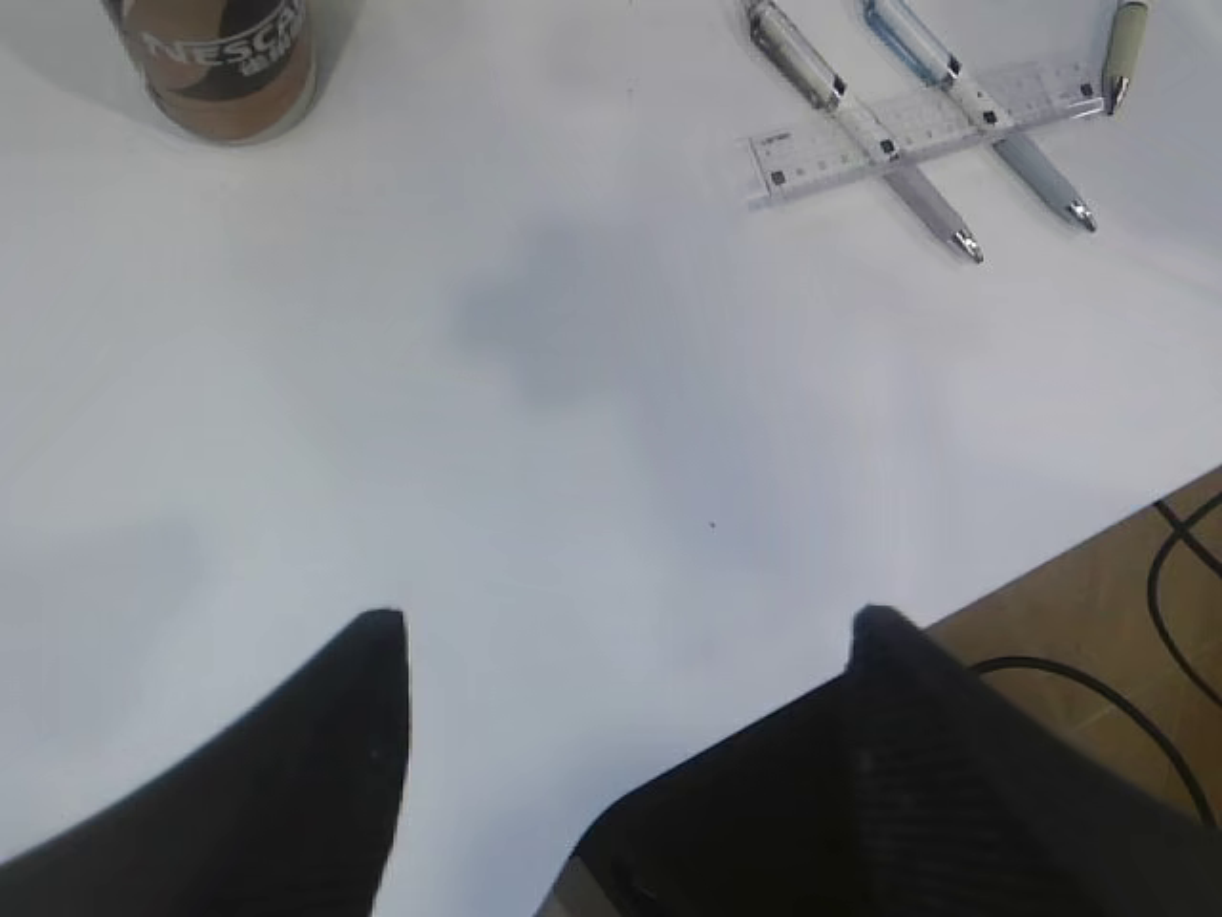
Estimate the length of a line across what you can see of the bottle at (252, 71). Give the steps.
True size: about 5.4 cm
Opposite edges: (142, 71), (316, 71)
Size in the image = 316 - 142 = 174 px
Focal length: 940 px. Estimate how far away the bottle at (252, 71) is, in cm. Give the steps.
Distance from the camera = focal length * true size / size in the image = 940 * 5.4 / 174 = 29.2 cm
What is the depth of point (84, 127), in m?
0.324
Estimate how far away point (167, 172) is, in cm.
32.7
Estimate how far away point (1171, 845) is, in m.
0.070
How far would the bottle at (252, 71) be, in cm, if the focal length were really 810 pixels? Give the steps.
Distance from the camera = focal length * true size / size in the image = 810 * 5.4 / 174 = 25.1 cm
